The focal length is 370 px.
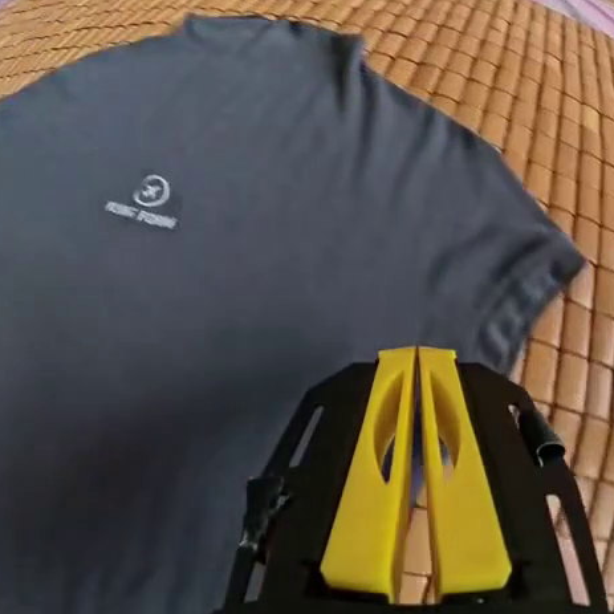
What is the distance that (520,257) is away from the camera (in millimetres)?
226

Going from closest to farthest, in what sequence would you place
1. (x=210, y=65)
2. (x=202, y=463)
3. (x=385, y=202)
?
(x=202, y=463) < (x=385, y=202) < (x=210, y=65)

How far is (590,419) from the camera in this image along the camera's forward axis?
0.183 metres

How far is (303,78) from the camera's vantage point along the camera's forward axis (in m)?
0.311

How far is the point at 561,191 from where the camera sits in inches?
9.66

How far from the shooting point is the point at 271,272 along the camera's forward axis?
244 mm

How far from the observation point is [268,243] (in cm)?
25.2

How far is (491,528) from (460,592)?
0.014 metres

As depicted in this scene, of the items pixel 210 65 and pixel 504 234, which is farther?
pixel 210 65

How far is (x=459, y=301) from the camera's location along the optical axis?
0.222m

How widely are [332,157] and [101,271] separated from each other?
18.7cm

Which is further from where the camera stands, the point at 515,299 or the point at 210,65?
the point at 210,65

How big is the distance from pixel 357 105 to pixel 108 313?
0.246 meters

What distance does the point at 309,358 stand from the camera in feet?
0.722

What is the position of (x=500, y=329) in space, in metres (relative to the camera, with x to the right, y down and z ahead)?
(0.121, 0.012, 0.211)

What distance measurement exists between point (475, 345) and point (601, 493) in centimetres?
13.3

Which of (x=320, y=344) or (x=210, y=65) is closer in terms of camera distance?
(x=320, y=344)

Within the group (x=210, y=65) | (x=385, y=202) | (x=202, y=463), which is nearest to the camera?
(x=202, y=463)

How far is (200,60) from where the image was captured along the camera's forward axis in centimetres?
33.8

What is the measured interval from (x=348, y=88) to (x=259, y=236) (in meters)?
0.162

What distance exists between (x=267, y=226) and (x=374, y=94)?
0.154 meters

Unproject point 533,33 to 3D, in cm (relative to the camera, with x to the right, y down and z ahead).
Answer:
(24.1, -34.4, 32.8)

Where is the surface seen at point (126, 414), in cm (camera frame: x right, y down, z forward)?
(-11.6, 6.2, 22.0)
